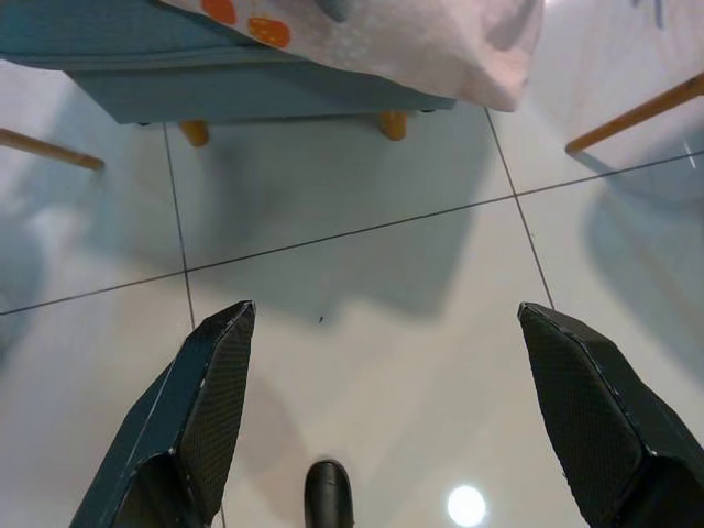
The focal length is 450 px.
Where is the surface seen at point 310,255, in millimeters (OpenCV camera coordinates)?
(-79, -7, 839)

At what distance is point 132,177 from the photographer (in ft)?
2.874

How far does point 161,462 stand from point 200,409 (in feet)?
0.034

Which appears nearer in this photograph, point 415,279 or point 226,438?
point 226,438

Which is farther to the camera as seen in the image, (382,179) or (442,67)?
(382,179)

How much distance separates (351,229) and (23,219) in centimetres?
63.3

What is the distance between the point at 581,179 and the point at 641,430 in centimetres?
91.2

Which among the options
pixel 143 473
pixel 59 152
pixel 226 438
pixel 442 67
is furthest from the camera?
pixel 59 152

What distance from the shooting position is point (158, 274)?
0.828 m

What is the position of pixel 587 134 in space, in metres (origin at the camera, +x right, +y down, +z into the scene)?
(0.431, -0.229, 0.822)

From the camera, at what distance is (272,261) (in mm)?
836

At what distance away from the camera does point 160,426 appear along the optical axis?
7.0 cm

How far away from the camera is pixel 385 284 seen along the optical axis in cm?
82.4

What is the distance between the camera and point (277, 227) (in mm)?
852

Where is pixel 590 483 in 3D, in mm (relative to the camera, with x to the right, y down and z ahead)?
(41, 39, 78)

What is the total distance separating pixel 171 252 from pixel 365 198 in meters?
0.380

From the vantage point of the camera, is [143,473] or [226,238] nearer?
[143,473]

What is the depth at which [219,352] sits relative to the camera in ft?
0.279

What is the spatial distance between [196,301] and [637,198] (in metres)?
0.857

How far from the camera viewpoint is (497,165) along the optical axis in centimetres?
87.1

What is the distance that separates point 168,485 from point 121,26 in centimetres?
53.0

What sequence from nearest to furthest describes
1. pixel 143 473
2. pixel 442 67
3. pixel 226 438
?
pixel 143 473, pixel 226 438, pixel 442 67

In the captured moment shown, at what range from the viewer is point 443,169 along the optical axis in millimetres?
871
